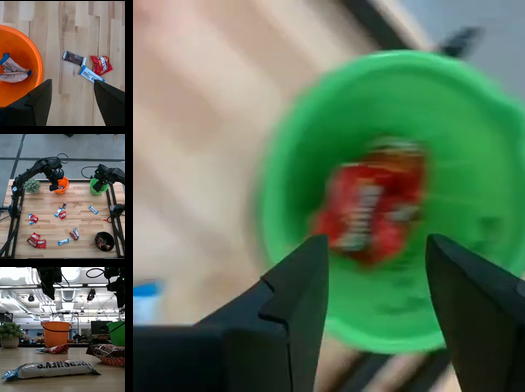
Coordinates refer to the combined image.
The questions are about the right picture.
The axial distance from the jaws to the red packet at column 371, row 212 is 14.8 cm.
